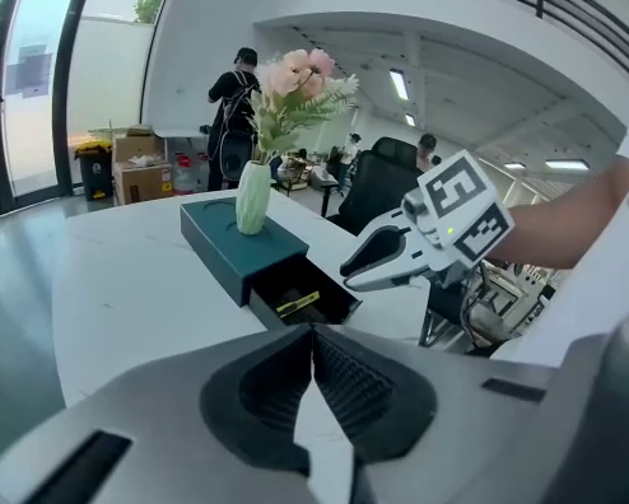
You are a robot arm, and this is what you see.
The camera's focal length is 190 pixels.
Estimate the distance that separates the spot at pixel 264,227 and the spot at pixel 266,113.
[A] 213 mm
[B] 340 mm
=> A
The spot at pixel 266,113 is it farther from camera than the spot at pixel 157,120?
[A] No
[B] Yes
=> A
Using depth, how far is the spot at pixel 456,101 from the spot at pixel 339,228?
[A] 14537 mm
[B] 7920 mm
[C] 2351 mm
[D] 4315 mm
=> D
